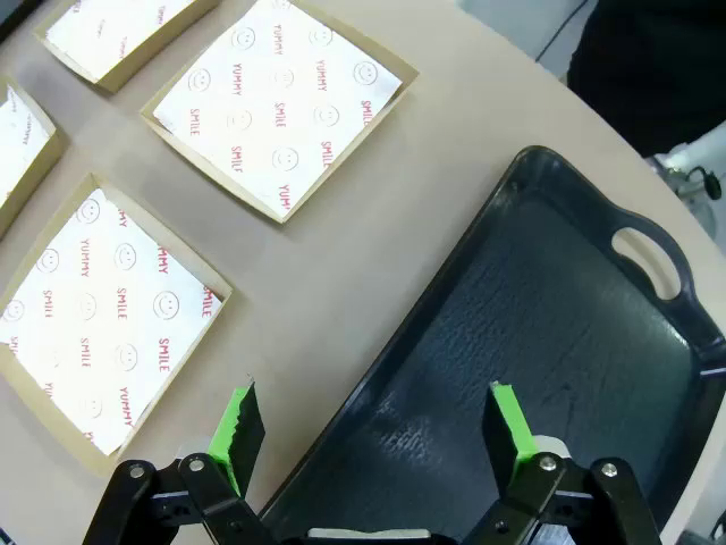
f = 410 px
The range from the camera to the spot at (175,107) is 0.245 m.
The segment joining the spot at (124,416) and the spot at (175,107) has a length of 0.204 m.
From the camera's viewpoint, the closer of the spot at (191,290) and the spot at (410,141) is the spot at (191,290).
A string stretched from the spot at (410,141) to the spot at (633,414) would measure 0.270 m.
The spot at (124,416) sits 0.206 m from the camera.
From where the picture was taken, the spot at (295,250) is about 0.252 m away.
